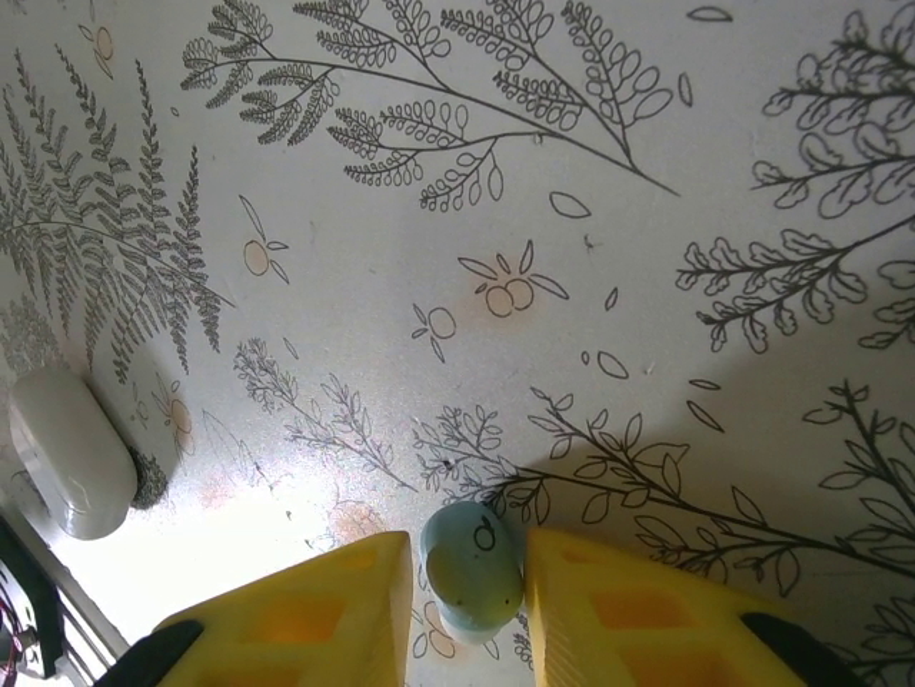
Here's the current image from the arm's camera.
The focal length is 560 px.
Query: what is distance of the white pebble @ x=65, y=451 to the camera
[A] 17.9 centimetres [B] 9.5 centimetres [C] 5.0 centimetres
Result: [A]
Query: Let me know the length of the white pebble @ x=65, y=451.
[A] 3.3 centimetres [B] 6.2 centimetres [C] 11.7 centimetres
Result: [B]
